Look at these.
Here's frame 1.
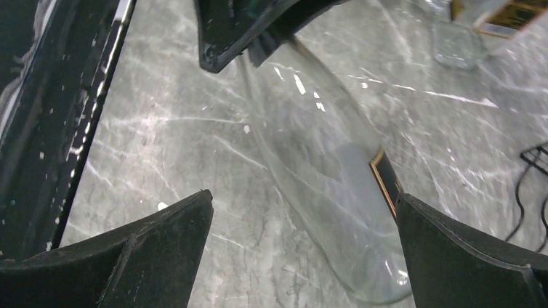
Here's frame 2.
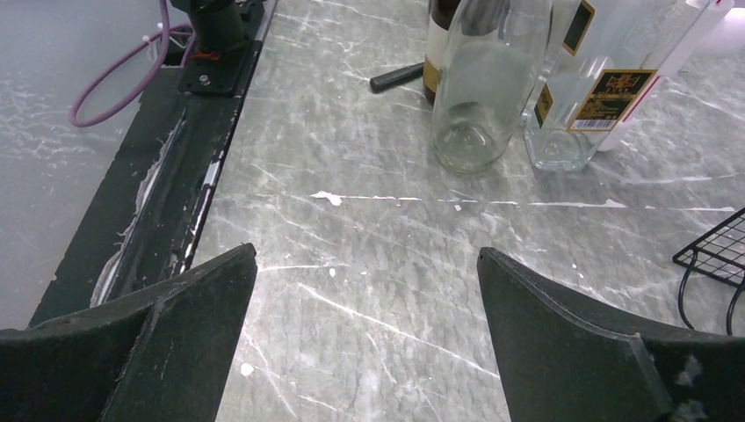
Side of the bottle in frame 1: right.
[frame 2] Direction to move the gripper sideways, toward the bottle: right.
